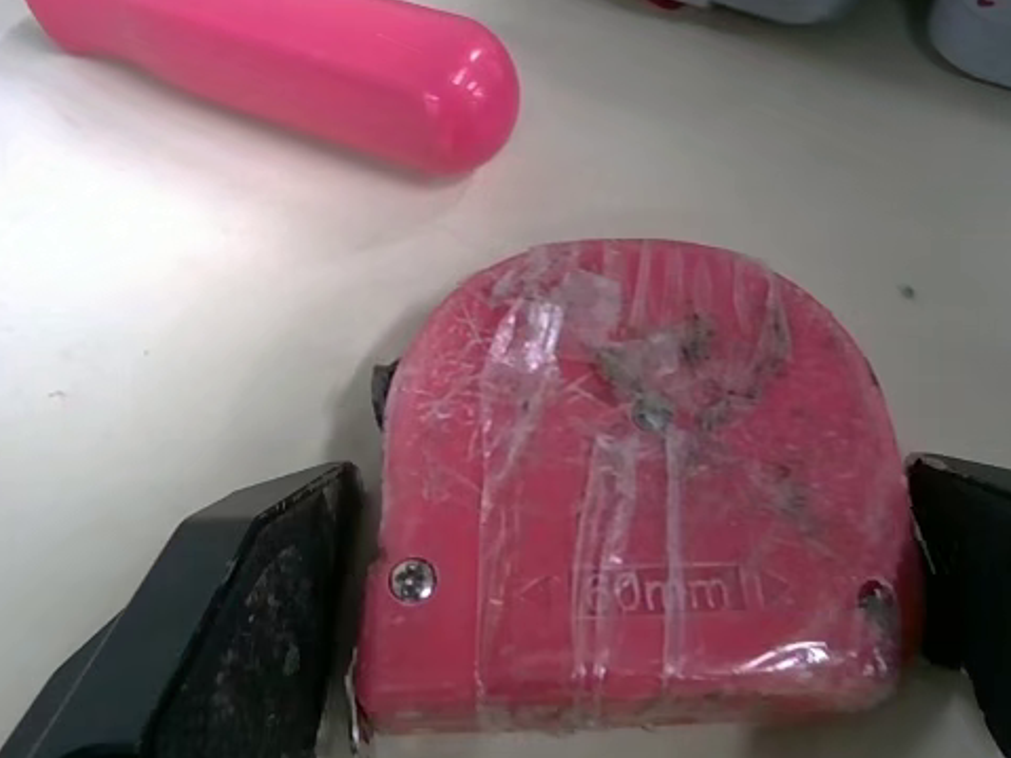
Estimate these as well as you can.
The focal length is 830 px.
[request] I'm curious how wide the tape measure located at (642,490) is. [inches] Reply in plain English.
[reply] Best guess: 2.2 in.
